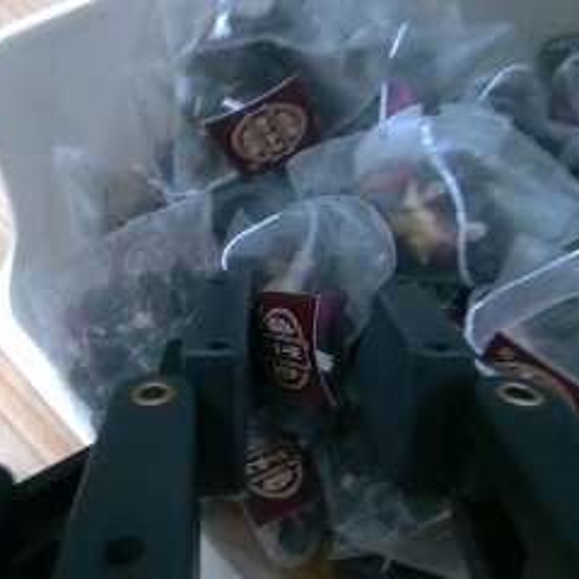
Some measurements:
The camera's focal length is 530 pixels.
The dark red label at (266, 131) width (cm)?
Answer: I'd estimate 1.9 centimeters.
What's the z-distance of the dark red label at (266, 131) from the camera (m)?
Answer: Looks like 0.104 meters.
